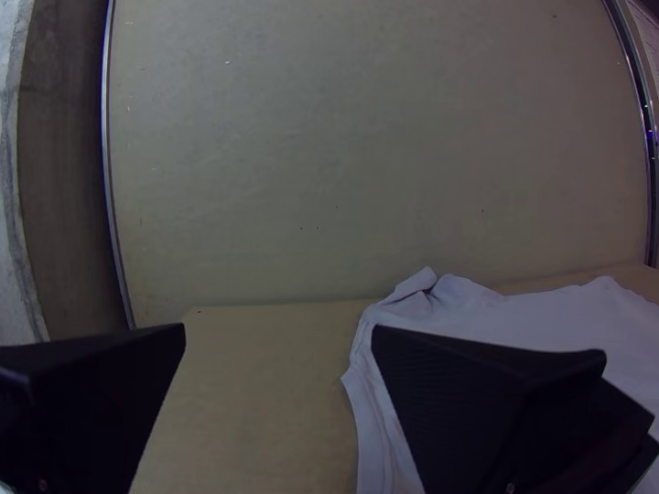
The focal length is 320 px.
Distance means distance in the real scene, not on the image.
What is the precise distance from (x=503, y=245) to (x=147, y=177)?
73.2cm

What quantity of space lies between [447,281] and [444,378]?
1.584ft

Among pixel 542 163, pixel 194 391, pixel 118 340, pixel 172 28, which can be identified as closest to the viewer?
pixel 118 340

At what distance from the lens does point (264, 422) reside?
0.824 feet

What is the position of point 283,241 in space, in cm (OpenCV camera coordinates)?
(-8.4, -0.9, 57.6)

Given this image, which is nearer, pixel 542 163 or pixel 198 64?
pixel 198 64

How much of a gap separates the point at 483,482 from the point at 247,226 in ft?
1.830

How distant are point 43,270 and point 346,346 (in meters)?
0.516

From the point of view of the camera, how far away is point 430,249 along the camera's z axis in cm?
59.2

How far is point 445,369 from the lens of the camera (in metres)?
0.067

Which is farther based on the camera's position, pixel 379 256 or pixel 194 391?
pixel 379 256

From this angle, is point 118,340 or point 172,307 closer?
point 118,340

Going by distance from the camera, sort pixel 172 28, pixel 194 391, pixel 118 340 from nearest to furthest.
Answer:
pixel 118 340
pixel 194 391
pixel 172 28

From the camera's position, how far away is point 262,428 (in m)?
0.244

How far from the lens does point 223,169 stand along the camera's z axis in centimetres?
54.0

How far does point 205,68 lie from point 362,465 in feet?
2.079

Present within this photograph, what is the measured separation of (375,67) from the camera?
0.520m

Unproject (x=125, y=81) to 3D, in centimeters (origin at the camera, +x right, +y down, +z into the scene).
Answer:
(-39.2, -34.0, 47.3)

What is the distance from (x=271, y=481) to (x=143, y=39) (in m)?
0.732

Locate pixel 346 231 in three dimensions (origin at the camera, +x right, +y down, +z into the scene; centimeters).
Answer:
(3.1, -2.7, 57.9)

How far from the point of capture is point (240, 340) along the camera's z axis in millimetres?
408

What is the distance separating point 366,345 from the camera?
15.20 inches

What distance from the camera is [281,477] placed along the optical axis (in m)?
0.189
